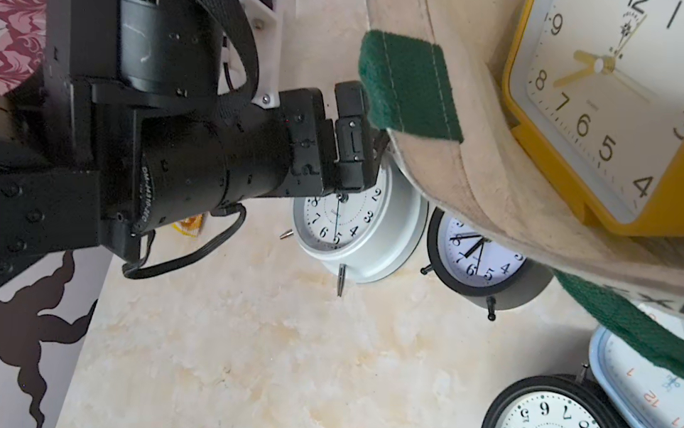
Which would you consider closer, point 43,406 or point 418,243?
point 418,243

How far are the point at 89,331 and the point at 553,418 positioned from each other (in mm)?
615

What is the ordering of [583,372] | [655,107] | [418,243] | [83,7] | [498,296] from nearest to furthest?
1. [655,107]
2. [83,7]
3. [583,372]
4. [498,296]
5. [418,243]

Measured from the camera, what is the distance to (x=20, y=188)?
218 millimetres

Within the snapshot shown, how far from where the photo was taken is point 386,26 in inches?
7.25

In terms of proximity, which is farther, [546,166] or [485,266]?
[485,266]

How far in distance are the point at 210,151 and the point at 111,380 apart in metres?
0.445

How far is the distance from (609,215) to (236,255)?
41.0cm

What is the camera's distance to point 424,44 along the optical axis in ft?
0.625

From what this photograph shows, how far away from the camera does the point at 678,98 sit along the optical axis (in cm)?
17.9

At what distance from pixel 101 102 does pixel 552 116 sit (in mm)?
226

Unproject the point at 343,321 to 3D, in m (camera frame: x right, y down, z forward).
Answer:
(0.004, 0.090, 0.423)

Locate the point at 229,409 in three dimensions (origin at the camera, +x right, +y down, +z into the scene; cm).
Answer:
(-10.7, 18.0, 47.3)

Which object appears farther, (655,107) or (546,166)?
(546,166)

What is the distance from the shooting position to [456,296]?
1.195 feet

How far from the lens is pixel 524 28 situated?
0.923 ft

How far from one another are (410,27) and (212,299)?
1.376ft

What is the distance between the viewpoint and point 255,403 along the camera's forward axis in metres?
0.457

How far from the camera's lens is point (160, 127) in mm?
263

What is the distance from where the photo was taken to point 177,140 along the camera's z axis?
10.63 inches

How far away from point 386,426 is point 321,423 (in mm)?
65

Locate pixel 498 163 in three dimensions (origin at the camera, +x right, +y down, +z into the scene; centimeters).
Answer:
(6.6, -1.9, 19.5)

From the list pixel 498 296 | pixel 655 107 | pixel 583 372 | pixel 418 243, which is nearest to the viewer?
pixel 655 107
